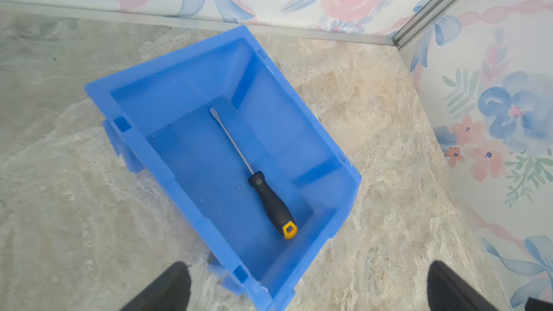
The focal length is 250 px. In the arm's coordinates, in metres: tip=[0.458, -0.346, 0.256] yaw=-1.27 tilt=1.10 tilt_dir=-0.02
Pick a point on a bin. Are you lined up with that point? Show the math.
Bin: pixel (175, 152)
Spot straight below the gripper: (228, 277)
Error right in the picture ~ -0.054 m
Error up in the picture ~ 0.116 m
Picture right, in the arm's axes = (cos(yaw), sin(yaw)) = (cos(-1.27), sin(-1.27)) = (0.296, -0.955)
Picture up, in the arm's axes = (-sin(yaw), cos(yaw)) = (0.955, 0.296)
Move = error right * picture right + error up * picture up = -0.054 * (0.296, -0.955) + 0.116 * (0.955, 0.296) = (0.095, 0.086) m
New position = tip + move = (0.458, -0.346) + (0.095, 0.086) = (0.553, -0.260) m
Distance to move = sqrt(0.095**2 + 0.086**2) = 0.128 m
Lined up (within 0.02 m)? 0.128 >= 0.02, so no
